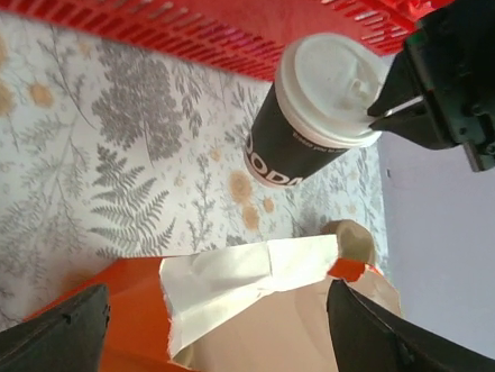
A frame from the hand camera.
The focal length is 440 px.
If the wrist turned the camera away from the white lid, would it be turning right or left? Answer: left
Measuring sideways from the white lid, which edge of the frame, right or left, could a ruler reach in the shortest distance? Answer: right
